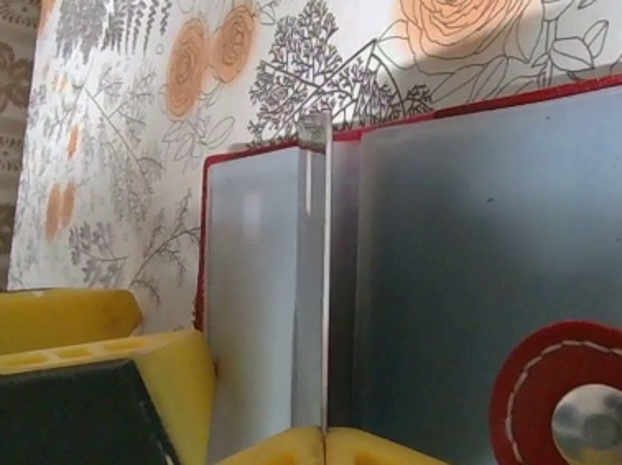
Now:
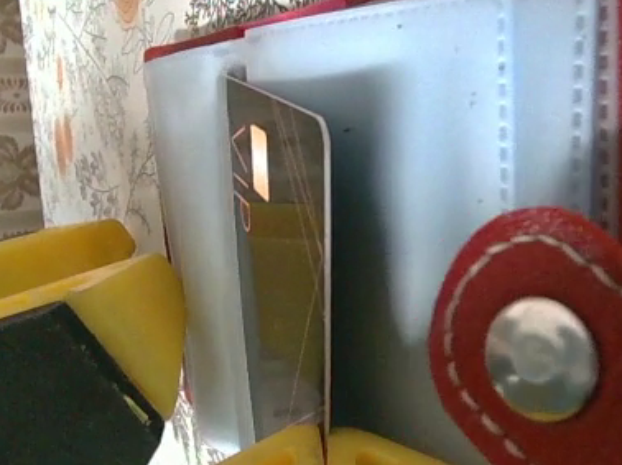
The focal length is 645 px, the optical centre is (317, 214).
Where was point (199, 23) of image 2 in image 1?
[264, 133]
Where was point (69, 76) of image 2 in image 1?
[86, 148]
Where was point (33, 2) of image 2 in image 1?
[53, 74]
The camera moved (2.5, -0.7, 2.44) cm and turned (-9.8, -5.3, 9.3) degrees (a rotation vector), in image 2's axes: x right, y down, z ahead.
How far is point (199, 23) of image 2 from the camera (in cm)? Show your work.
Same point in image 1: (264, 133)
Lens distortion: small
With the camera's turn undone = (264, 133) rotated by (9.8, 5.3, -9.3) degrees = (301, 24)
Parallax in x = 301 - 199 = 102 px
Pixels from centre = 301 - 317 = -16 px
Depth = (focal length · move right - pixels from centre · move ahead) / parallax = (645 · 2.5 - (-16) · 2.44) / 102 = (1612.5 - (-39.04)) / 102 = 1651.54 / 102 = 16.2 cm
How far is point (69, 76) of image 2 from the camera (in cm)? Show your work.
Same point in image 1: (86, 148)
Lens distortion: small
With the camera's turn undone = (86, 148) rotated by (9.8, 5.3, -9.3) degrees = (129, 71)
Parallax in x = 129 - 69 = 60 px
Pixels from centre = 129 - 317 = -188 px
Depth = (focal length · move right - pixels from centre · move ahead) / parallax = (645 · 2.5 - (-188) · 2.44) / 60 = (1612.5 - (-458.72)) / 60 = 2071.22 / 60 = 34.5 cm
